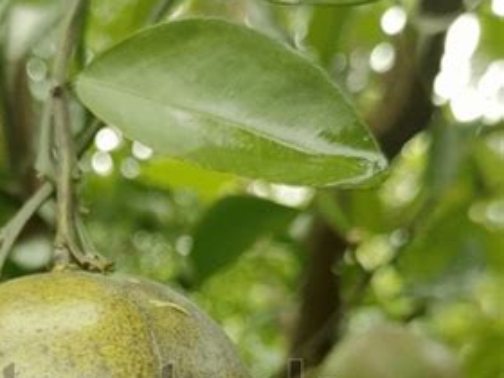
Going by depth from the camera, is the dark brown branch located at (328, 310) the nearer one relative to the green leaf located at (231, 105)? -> Nope.
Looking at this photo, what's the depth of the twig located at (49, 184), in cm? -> 33.2
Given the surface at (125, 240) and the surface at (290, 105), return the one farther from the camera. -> surface at (125, 240)
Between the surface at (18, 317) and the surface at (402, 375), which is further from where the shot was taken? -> surface at (402, 375)
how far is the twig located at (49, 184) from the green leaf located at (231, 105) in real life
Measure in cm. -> 3.9
